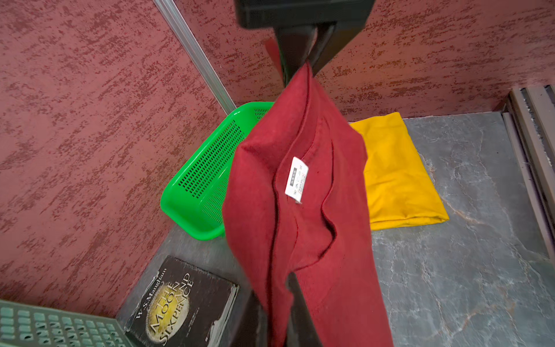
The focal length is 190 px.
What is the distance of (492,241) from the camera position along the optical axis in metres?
0.271

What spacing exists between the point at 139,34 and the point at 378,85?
0.615 m

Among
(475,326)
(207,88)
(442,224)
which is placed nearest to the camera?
(475,326)

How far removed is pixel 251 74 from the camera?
60.5 cm

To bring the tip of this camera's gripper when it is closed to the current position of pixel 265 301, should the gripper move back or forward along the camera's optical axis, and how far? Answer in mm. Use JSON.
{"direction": "back", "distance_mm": 25}

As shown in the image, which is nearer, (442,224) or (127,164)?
(442,224)

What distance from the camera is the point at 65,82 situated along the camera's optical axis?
0.386 metres

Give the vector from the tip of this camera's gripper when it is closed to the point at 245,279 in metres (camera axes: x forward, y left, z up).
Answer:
(0.287, 0.059, -0.148)

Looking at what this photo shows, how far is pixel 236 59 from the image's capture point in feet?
1.924

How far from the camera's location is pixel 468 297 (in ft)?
0.815

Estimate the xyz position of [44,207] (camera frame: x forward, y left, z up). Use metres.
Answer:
(0.374, 0.444, -0.064)

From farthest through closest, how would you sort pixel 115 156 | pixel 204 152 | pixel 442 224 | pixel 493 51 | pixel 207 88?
1. pixel 207 88
2. pixel 204 152
3. pixel 115 156
4. pixel 493 51
5. pixel 442 224

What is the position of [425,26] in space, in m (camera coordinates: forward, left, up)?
(0.369, -0.286, 0.258)

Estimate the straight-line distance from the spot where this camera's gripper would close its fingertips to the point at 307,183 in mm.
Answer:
60

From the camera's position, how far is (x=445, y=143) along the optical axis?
1.259 feet

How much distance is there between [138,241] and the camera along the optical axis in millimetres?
514

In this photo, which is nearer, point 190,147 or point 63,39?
point 63,39

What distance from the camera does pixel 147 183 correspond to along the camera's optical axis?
1.725 feet

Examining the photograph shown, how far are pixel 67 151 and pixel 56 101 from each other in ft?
0.299

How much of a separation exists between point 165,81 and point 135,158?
219 millimetres

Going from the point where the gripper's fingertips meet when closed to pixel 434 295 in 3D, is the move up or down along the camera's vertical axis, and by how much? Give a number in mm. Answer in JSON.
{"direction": "down", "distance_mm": 106}

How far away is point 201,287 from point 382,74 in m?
0.592

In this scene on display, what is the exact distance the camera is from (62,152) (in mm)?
390

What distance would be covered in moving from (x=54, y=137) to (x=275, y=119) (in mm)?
510

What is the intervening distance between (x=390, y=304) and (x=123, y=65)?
697 mm

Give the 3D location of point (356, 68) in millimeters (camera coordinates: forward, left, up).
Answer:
(475, -198, 235)

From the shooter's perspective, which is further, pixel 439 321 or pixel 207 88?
pixel 207 88
